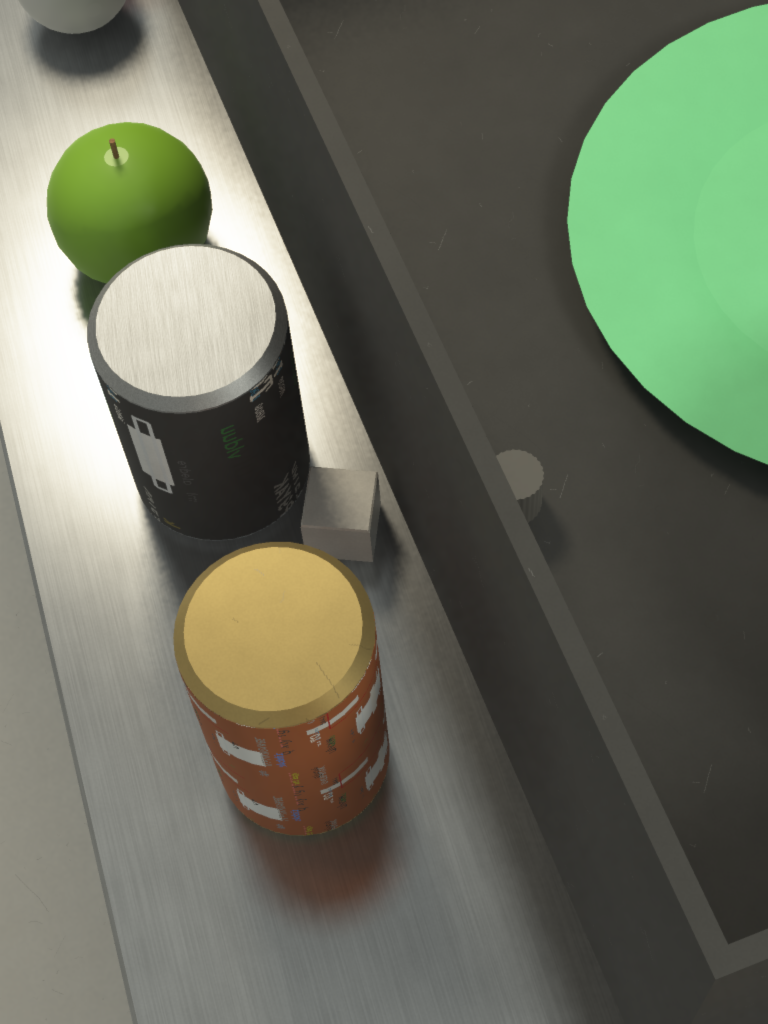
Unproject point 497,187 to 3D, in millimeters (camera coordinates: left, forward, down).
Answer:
(-52, 786, -148)

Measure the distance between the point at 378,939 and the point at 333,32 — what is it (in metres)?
0.438

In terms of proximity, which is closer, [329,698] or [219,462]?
[329,698]

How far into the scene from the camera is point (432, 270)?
76.6 cm

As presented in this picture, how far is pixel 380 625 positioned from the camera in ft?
2.266

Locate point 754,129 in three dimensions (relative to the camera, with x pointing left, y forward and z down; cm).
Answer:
(-17.0, 79.0, -17.5)

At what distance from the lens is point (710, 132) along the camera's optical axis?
0.787 m

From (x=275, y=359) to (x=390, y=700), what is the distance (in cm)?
14.5

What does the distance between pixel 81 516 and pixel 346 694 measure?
0.212 metres

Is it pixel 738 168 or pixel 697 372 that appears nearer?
pixel 697 372

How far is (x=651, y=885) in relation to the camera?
490mm

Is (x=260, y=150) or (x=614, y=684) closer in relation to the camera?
(x=614, y=684)

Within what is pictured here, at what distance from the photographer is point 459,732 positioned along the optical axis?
0.668 metres

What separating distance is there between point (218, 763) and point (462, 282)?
259mm

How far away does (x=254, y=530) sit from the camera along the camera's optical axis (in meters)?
0.706

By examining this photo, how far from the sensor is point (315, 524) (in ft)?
2.237

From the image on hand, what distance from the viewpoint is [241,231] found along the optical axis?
2.575ft

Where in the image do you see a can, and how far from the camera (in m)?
(286, 685), 0.549 m
